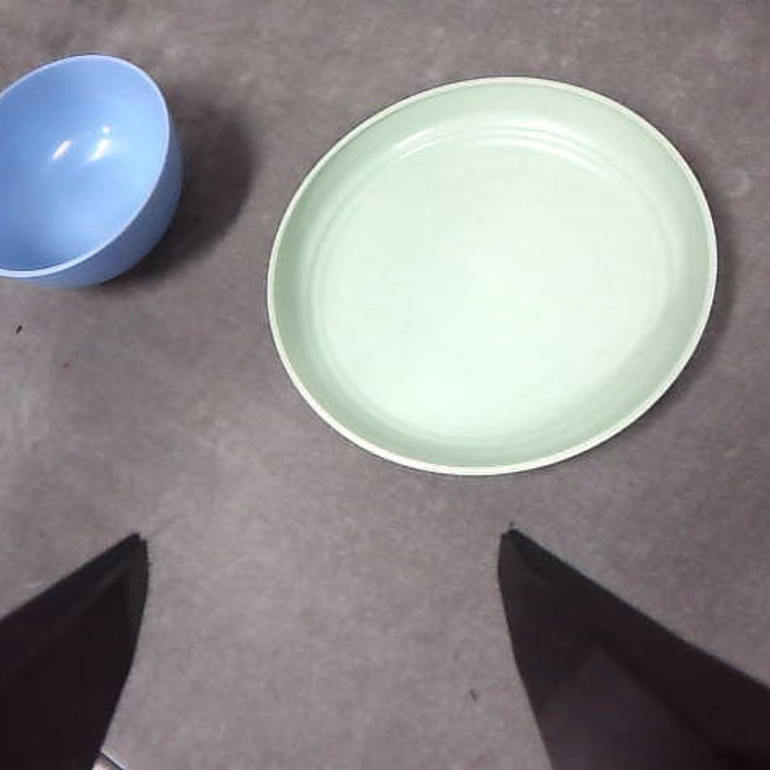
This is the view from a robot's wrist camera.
[request] how much left or right till im lined up with the green plate at [493, 279]
Give it in centimetres.
[reply] 8 cm right
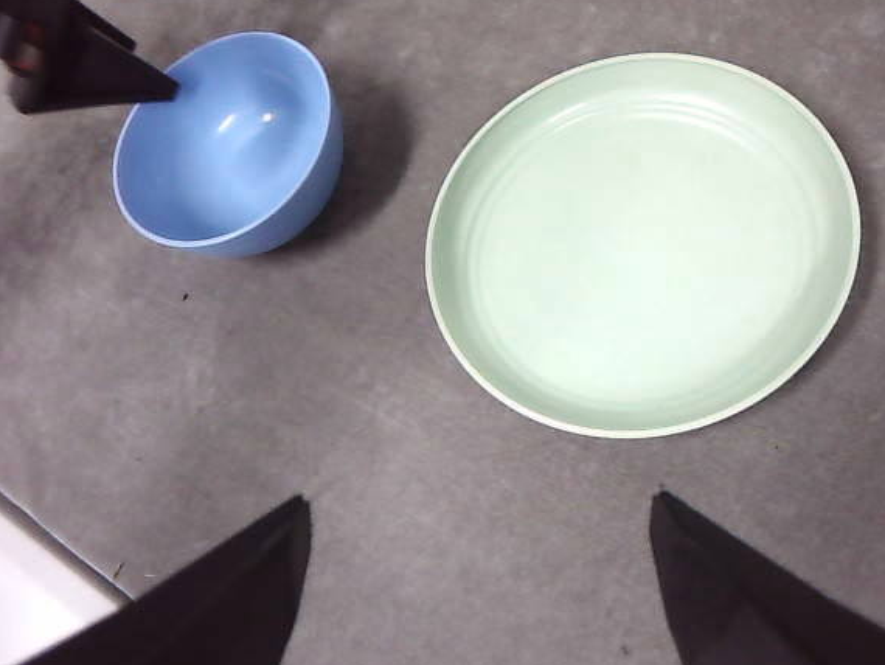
[request] how much left or right till im lined up with the blue bowl at [227, 168]
Give it in centimetres.
[reply] 15 cm left
